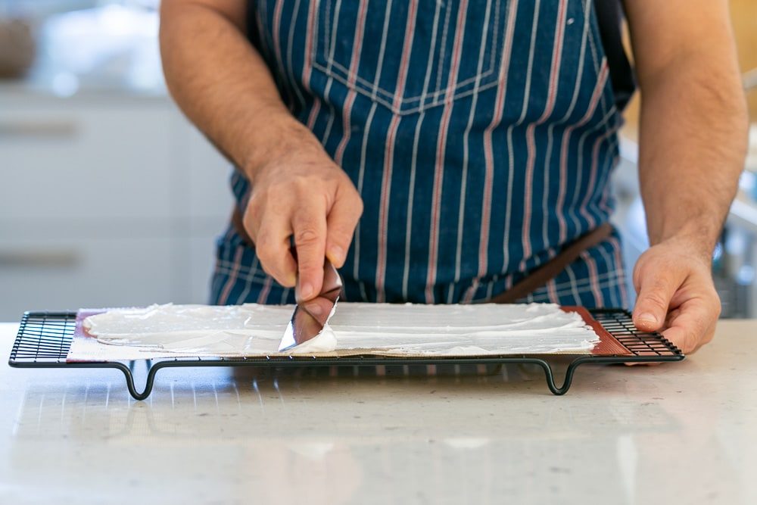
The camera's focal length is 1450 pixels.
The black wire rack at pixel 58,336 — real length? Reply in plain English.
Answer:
It measures roughly 457 mm.
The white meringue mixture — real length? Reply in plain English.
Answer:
It measures roughly 362 mm.
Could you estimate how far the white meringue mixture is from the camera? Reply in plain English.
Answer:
Estimated at 1034 mm.
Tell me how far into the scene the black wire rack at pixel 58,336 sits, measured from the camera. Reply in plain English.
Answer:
It's about 1028 mm away.
